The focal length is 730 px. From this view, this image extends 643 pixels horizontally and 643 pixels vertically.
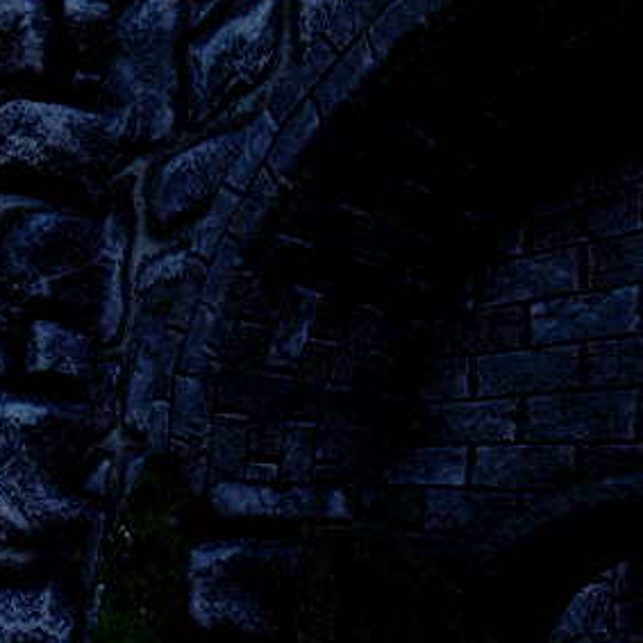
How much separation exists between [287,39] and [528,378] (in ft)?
4.93

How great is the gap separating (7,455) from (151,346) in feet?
2.69

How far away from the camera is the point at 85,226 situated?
3.49m

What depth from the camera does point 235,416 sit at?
8.67ft

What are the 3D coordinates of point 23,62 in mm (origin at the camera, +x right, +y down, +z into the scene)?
(-1371, -1158, 3670)

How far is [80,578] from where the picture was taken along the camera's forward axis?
9.96ft

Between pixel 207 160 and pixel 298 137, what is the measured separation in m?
0.63

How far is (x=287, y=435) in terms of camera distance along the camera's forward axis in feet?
9.23

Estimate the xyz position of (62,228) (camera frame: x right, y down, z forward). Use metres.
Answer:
(-1.17, -0.39, 3.47)

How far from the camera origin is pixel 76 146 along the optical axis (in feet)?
11.8

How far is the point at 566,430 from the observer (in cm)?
266

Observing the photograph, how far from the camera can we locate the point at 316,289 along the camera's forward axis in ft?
9.02

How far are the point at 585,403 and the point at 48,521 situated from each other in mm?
2242

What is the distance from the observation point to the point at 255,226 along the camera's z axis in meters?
2.47

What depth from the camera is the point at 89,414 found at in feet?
10.5

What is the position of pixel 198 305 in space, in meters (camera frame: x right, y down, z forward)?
(-0.42, -0.03, 2.61)

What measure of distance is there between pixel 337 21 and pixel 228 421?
4.40 ft
